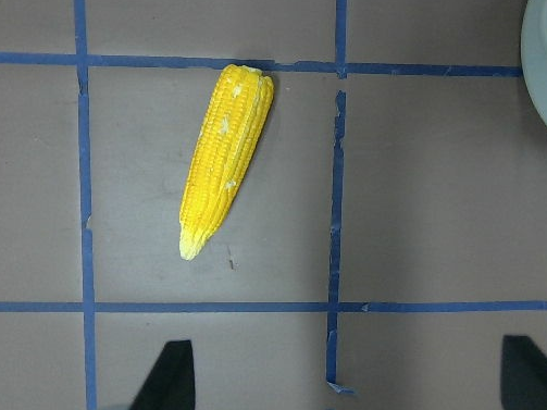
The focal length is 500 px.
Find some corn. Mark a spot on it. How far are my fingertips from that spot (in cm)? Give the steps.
Where the fingertips would meet: pixel (343, 349), depth ≈ 16.0 cm
Corn: pixel (241, 97), depth ≈ 43.8 cm
Ahead = object depth - fingertip depth = 43.8 - 16.0 = 27.8 cm
Right of the fingertips ≈ -6.8 cm
Down from the fingertips ≈ -11.9 cm
Straight-line distance = √(ahead² + right² + down²) = √(27.8² + (-6.8)² + (-11.9)²) = 31.0 cm
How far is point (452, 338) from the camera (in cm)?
52.4
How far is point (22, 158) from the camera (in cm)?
47.1
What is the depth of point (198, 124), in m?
0.478
